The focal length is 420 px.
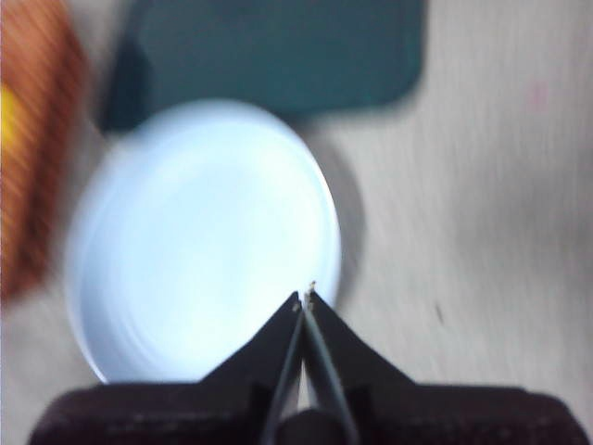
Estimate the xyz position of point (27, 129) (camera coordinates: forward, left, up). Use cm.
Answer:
(30.4, 20.0, 6.7)

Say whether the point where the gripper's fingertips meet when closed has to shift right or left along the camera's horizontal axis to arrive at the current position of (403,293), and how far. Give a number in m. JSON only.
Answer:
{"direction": "right", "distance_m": 0.056}

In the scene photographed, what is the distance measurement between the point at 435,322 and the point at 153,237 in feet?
0.684

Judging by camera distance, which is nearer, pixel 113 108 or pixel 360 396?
pixel 360 396

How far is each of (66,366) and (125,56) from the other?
0.258 metres

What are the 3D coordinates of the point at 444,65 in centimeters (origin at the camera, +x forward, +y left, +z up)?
(25.8, -8.6, 9.6)

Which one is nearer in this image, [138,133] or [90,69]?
[138,133]

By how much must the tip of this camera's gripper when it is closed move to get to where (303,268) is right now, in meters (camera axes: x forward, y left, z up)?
(0.141, 0.001, 0.000)

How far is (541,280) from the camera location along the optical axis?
0.213 m

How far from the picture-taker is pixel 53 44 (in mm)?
320

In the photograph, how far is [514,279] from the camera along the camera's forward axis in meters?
0.218

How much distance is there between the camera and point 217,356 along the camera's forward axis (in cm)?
27.1

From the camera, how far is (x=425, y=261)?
237 millimetres

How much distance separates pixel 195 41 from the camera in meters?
0.333

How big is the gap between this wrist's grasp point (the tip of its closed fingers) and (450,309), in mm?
131

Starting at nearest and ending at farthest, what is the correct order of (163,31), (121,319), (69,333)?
(121,319)
(69,333)
(163,31)

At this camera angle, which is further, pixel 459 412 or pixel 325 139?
pixel 325 139

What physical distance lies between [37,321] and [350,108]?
0.301 m

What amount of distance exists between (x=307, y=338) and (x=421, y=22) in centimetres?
22.9

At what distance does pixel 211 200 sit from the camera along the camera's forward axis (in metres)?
0.303

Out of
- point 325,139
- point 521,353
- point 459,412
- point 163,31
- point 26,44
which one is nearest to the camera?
point 459,412

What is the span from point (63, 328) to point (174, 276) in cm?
11.1

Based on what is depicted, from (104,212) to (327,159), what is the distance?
17.3 centimetres

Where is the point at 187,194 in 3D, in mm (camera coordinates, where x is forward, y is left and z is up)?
(312, 87, 20)

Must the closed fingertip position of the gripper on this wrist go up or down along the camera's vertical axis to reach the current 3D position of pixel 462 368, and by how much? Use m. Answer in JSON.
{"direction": "down", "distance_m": 0.047}

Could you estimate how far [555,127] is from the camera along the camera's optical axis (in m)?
0.226

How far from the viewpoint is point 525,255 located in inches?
8.60
